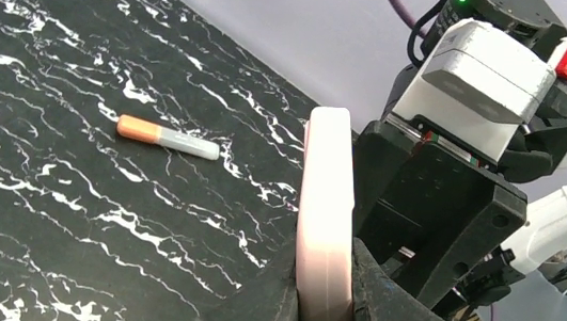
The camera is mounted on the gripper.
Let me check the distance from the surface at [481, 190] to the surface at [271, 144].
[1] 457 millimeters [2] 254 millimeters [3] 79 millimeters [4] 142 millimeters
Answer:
[1]
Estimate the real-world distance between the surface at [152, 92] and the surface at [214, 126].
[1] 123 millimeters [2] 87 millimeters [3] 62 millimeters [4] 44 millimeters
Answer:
[2]
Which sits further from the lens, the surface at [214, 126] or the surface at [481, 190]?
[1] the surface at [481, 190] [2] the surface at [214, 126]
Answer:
[2]
